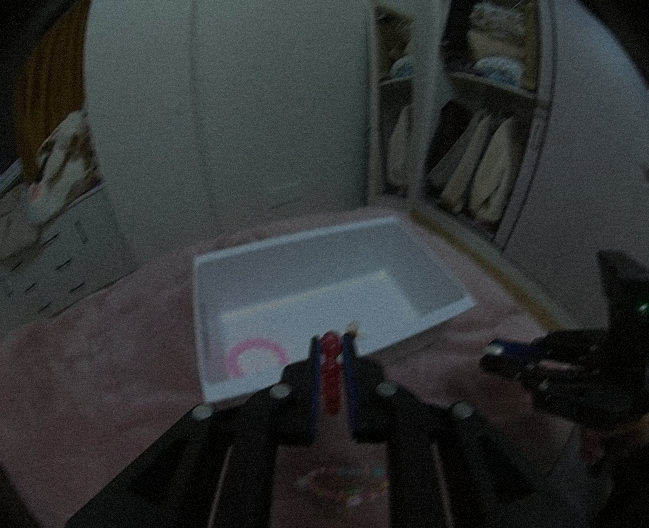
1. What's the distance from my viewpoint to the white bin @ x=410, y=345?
27 cm
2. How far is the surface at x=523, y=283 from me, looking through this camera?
116 cm
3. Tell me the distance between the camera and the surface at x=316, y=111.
96 cm
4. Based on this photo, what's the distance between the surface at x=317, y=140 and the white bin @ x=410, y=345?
110 cm
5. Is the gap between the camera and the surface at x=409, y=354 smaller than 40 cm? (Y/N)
Y
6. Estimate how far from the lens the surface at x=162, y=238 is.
82 cm
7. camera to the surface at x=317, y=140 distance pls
107 cm
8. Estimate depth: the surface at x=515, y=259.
118 cm
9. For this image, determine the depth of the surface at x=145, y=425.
21 cm
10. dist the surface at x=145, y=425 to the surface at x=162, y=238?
82 cm
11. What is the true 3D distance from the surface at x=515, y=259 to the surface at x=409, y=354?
137 cm
